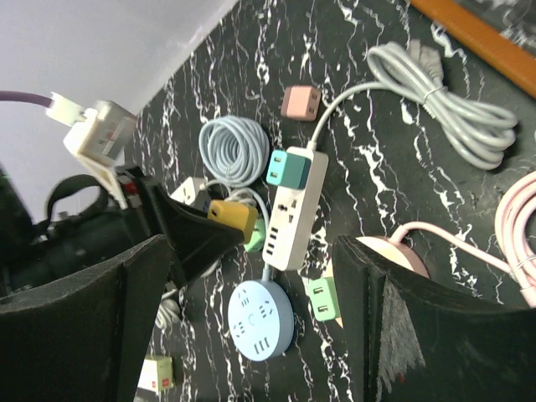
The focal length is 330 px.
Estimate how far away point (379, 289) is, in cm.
8.9
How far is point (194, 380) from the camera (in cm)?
59.5
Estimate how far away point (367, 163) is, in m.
0.383
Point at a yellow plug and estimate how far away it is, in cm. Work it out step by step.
Location: (237, 215)
Endpoints: (209, 211), (254, 227)
Span in pixels = √((254 − 209)² + (227 − 211)²) = 48 px
Actual span ≈ 4.8 cm
Depth = focal length × actual span ÷ span in pixels = 330 × 4.8 ÷ 48 = 33.0 cm
